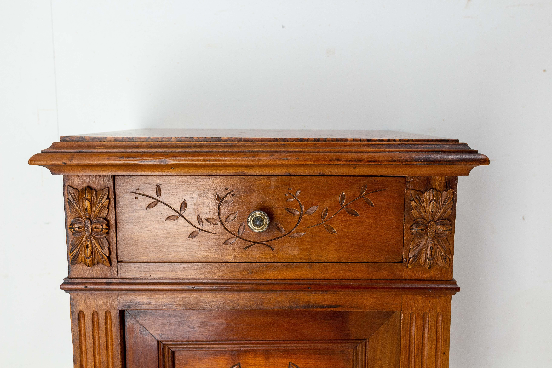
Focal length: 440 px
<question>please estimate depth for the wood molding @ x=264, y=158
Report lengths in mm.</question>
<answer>393 mm</answer>
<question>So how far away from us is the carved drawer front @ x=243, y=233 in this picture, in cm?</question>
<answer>42.4 cm</answer>
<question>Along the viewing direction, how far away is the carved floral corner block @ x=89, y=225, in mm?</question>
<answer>416 mm</answer>
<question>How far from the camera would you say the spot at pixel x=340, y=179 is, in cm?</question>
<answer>42.0 cm</answer>
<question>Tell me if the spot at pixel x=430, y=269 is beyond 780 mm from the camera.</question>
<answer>no</answer>
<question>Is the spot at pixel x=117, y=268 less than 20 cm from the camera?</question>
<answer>no</answer>
